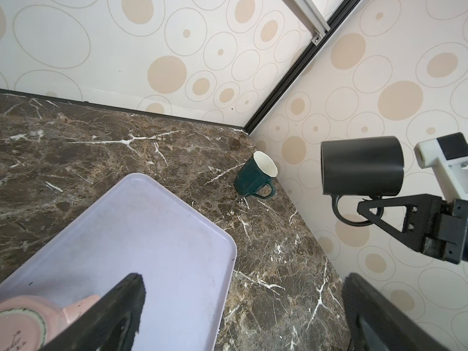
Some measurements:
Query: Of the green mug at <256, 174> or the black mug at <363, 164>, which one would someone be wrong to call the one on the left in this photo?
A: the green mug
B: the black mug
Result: B: the black mug
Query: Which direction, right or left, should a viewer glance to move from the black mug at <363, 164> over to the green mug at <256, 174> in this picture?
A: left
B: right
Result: A: left
